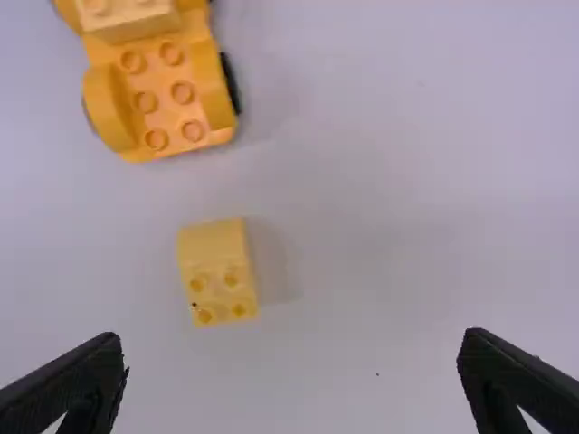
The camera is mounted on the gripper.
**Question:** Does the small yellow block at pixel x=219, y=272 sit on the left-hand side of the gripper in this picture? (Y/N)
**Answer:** Y

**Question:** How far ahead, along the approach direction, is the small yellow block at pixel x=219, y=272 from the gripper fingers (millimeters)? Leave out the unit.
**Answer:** 64

